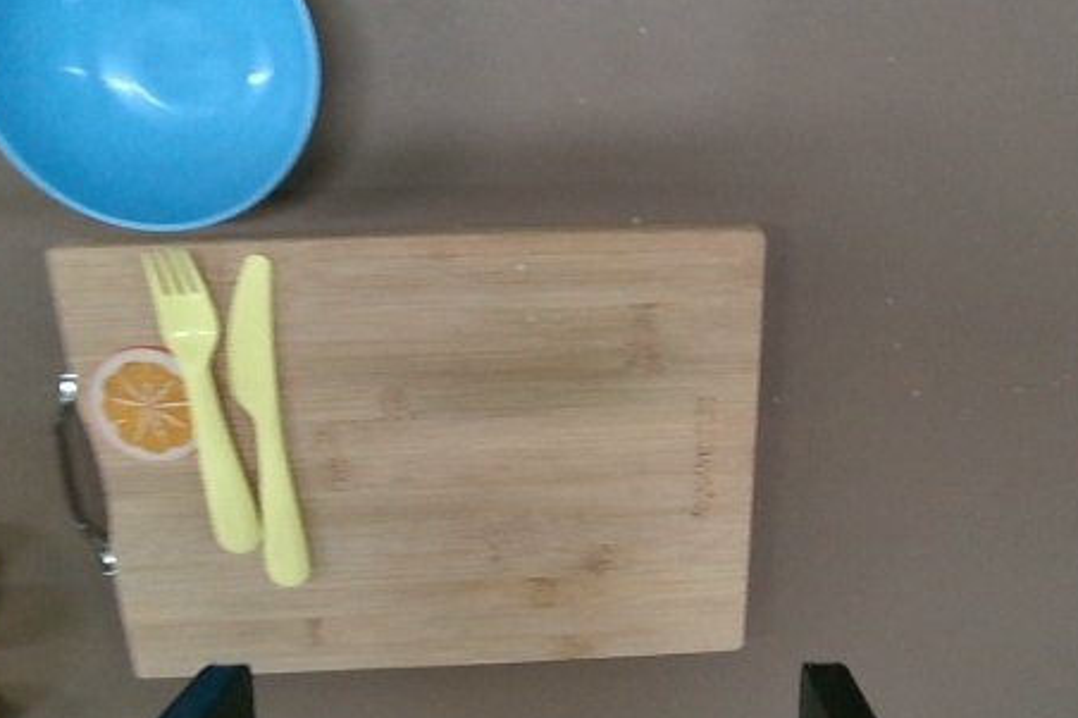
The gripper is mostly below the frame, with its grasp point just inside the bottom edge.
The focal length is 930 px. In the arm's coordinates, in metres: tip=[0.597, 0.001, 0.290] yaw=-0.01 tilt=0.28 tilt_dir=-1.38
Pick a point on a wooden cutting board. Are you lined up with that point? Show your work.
Wooden cutting board: at (518, 409)
Spot straight below the gripper: (525, 251)
Error right in the image ≈ -0.007 m
Error up in the image ≈ -0.079 m
Image right, in the arm's axes = (cos(yaw), sin(yaw)) = (cos(-0.01), sin(-0.01)) = (1.000, -0.010)
Image up, in the arm's axes = (-sin(yaw), cos(yaw)) = (0.010, 1.000)
Move = error right · image right + error up · image up = -0.007 · (1.000, -0.010) + (-0.079) · (0.010, 1.000) = (-0.008, -0.079) m
Goal = tip + move = (0.597, 0.001) + (-0.008, -0.079) = (0.589, -0.078) m
Distance to move = √((-0.008)² + (-0.079)²) = 0.079 m
Lined up (within 0.02 m)? 0.079 ≥ 0.02, so no
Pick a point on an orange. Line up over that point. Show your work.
Orange: at (141, 418)
Spot straight below the gripper: (525, 251)
Error right in the image ≈ -0.187 m
Error up in the image ≈ -0.073 m
Image right, in the arm's axes = (cos(yaw), sin(yaw)) = (cos(-0.01), sin(-0.01)) = (1.000, -0.010)
Image up, in the arm's axes = (-sin(yaw), cos(yaw)) = (0.010, 1.000)
Move = error right · image right + error up · image up = -0.187 · (1.000, -0.010) + (-0.073) · (0.010, 1.000) = (-0.188, -0.071) m
Goal = tip + move = (0.597, 0.001) + (-0.188, -0.071) = (0.409, -0.070) m
Distance to move = √((-0.188)² + (-0.071)²) = 0.201 m
Lined up already (within 0.02 m)? 0.201 ≥ 0.02, so no
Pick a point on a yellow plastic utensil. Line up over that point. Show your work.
Yellow plastic utensil: at (180, 294)
Spot straight below the gripper: (525, 251)
Error right in the image ≈ -0.158 m
Error up in the image ≈ -0.012 m
Image right, in the arm's axes = (cos(yaw), sin(yaw)) = (cos(-0.01), sin(-0.01)) = (1.000, -0.010)
Image up, in the arm's axes = (-sin(yaw), cos(yaw)) = (0.010, 1.000)
Move = error right · image right + error up · image up = -0.158 · (1.000, -0.010) + (-0.012) · (0.010, 1.000) = (-0.158, -0.010) m
Goal = tip + move = (0.597, 0.001) + (-0.158, -0.010) = (0.439, -0.009) m
Distance to move = √((-0.158)² + (-0.010)²) = 0.158 m
Lined up already (within 0.02 m)? 0.158 ≥ 0.02, so no
